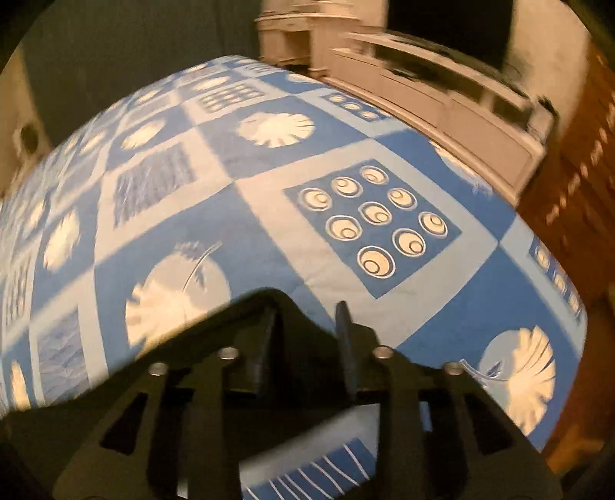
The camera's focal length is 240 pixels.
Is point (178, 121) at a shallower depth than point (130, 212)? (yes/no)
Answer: no
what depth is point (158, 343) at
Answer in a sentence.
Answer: That's 17.1 cm.
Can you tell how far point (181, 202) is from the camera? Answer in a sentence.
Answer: Its depth is about 26.6 cm.
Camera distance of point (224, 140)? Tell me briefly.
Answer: Maybe 34.3 cm.
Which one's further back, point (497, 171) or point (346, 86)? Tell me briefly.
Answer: Point (346, 86), I'd say.
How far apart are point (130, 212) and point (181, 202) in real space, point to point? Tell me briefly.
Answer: 9.1 cm or so.
